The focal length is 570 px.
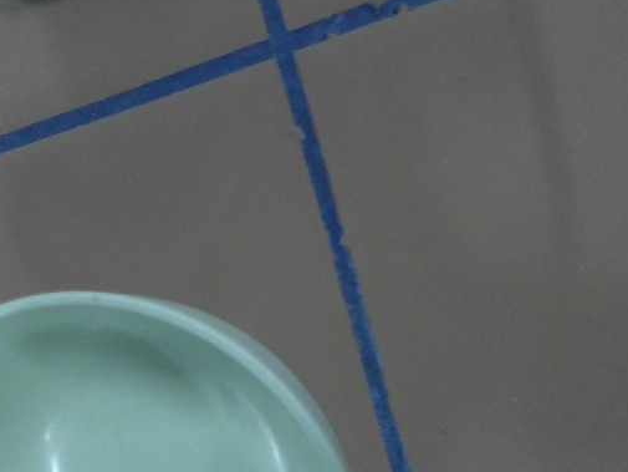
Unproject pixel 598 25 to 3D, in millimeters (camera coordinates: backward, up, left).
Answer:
(-253, 92, -125)

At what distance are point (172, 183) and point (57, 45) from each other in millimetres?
100

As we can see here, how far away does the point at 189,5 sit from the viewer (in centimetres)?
29.5

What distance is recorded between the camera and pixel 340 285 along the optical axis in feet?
0.989

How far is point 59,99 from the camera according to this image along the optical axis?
32.2 centimetres

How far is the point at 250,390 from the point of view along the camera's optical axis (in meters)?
0.191

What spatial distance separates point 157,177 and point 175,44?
0.234ft

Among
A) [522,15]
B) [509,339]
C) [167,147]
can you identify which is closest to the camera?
[522,15]

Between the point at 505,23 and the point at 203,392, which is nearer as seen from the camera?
the point at 203,392

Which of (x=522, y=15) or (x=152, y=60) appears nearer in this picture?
(x=522, y=15)

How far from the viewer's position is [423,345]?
297 mm

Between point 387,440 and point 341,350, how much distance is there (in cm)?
5.4

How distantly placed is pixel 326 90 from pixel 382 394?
16.1 cm

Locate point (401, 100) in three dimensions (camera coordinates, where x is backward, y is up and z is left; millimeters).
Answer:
(-278, 66, -42)

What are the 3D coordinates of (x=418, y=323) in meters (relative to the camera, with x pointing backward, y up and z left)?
(-0.295, -0.045, -0.053)

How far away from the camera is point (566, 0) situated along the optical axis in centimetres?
25.4

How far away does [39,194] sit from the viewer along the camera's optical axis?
33.6cm

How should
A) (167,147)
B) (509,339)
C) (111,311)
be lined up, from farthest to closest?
1. (167,147)
2. (509,339)
3. (111,311)

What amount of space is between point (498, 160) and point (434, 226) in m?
0.043

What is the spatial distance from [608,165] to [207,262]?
0.206 meters

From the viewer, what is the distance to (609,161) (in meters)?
0.261

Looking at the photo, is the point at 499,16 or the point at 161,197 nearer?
the point at 499,16

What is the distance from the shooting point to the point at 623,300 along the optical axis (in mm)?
270
